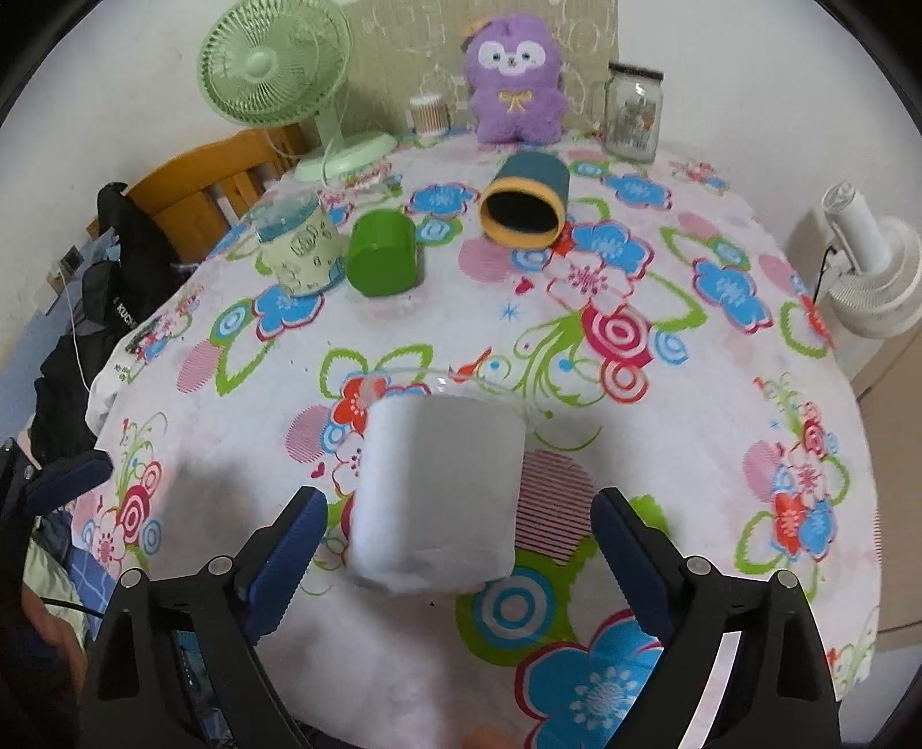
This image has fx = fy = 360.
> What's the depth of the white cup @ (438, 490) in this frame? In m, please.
0.110
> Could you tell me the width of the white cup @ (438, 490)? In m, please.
0.058
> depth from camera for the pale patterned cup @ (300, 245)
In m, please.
0.224
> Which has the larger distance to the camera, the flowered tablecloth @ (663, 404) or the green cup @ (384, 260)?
green cup
